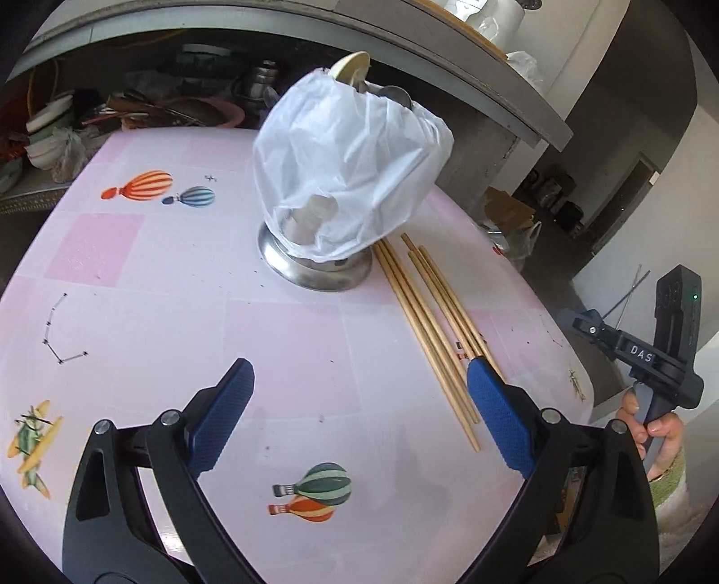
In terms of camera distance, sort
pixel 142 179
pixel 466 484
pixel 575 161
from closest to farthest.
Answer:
pixel 466 484 → pixel 142 179 → pixel 575 161

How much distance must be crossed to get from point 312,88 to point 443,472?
0.28m

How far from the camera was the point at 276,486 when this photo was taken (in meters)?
0.13

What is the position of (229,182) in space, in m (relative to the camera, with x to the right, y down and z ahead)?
(-0.161, -0.126, 0.294)

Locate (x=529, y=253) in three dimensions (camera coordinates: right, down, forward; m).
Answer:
(0.951, -0.184, 1.349)

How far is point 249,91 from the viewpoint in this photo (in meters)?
0.59

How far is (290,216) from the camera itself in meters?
0.19

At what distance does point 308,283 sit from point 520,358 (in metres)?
0.27

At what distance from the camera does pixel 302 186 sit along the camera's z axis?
0.17 m

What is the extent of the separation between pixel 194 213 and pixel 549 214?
4.78 m

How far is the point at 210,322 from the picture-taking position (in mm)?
185

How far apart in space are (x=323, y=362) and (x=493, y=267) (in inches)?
13.17

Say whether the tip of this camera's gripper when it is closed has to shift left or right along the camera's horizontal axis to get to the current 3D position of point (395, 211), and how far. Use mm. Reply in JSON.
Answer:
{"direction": "right", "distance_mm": 22}

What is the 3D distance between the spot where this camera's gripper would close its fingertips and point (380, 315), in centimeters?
12.7

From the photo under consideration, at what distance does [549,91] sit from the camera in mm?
865

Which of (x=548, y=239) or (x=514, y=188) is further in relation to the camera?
(x=548, y=239)

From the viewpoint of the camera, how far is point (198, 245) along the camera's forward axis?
223 millimetres

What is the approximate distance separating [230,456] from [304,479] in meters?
0.05

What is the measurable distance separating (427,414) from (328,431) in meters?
0.09

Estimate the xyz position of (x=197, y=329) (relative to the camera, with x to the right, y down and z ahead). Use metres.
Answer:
(-0.121, 0.032, 0.176)

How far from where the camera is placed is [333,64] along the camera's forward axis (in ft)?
2.12

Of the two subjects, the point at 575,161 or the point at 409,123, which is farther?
the point at 575,161

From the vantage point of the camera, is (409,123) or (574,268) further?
(574,268)

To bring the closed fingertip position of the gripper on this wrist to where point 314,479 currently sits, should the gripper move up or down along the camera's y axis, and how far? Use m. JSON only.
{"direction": "down", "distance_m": 0.087}

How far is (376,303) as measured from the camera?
0.27 metres

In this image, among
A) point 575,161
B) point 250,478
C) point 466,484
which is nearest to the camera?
point 250,478

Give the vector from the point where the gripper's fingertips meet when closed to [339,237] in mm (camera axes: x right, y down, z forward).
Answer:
(-14, -67, 53)
